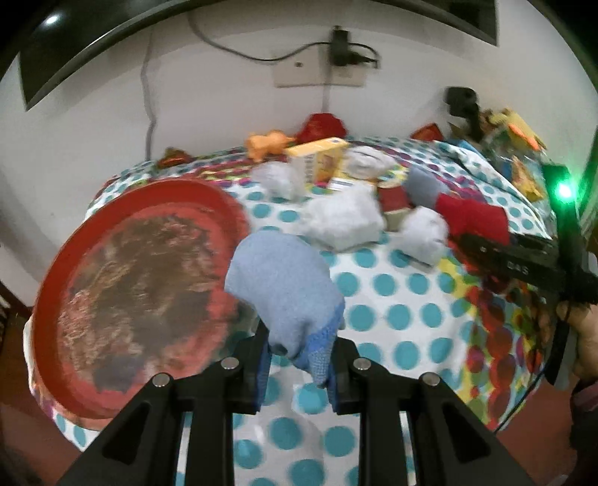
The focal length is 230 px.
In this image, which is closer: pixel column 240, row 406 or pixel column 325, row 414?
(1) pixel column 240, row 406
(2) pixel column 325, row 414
1
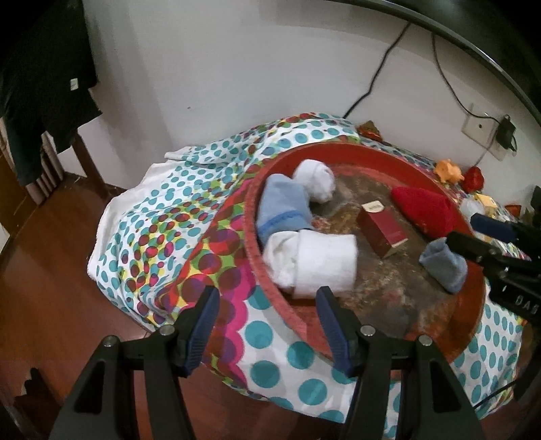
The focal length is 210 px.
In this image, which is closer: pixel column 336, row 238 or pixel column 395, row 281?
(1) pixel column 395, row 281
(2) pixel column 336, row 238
2
